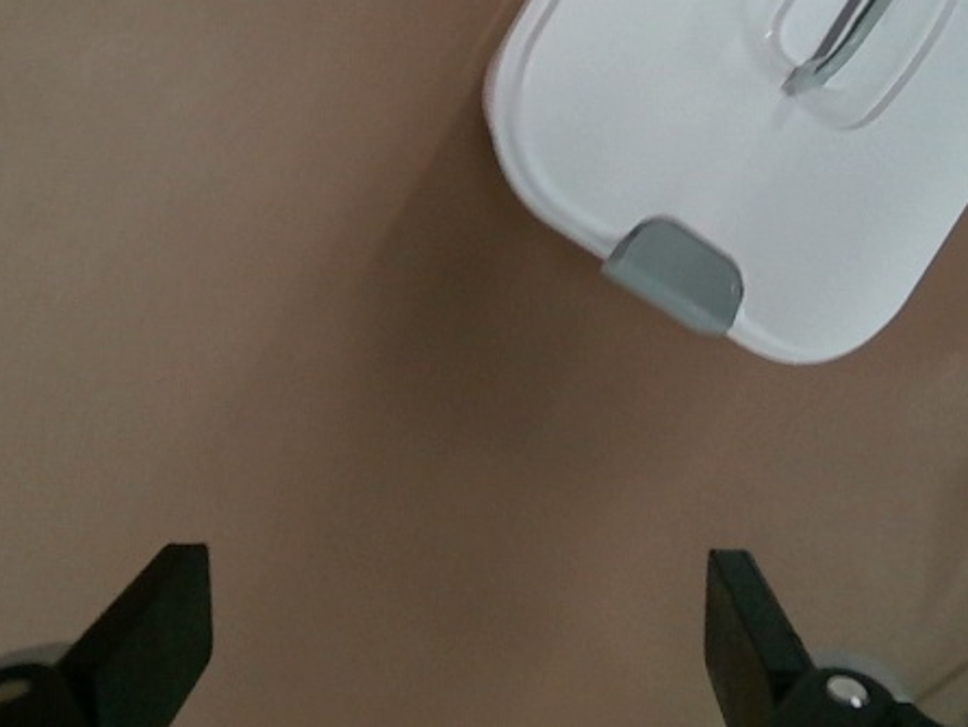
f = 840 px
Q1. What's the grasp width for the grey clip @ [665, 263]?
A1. Approximately 35mm

